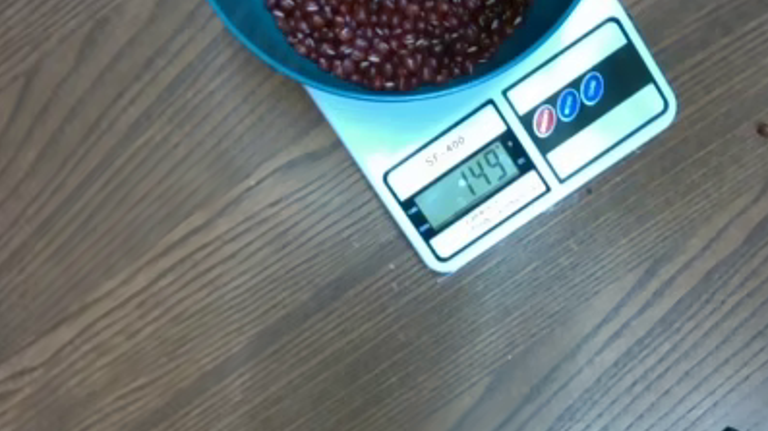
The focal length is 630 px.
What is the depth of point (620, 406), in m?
0.341
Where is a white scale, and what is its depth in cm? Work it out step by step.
Position in the image: (472, 157)
Edge pixels: (373, 186), (630, 17)
Apparent span = sqrt((630 - 373)^2 + (186 - 17)^2) = 308 px
Actual span ≈ 15.5 cm
Depth = focal length * actual span / apparent span = 630 * 15.5 / 308 = 31.7 cm
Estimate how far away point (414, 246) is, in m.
0.341
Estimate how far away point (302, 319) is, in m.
0.345
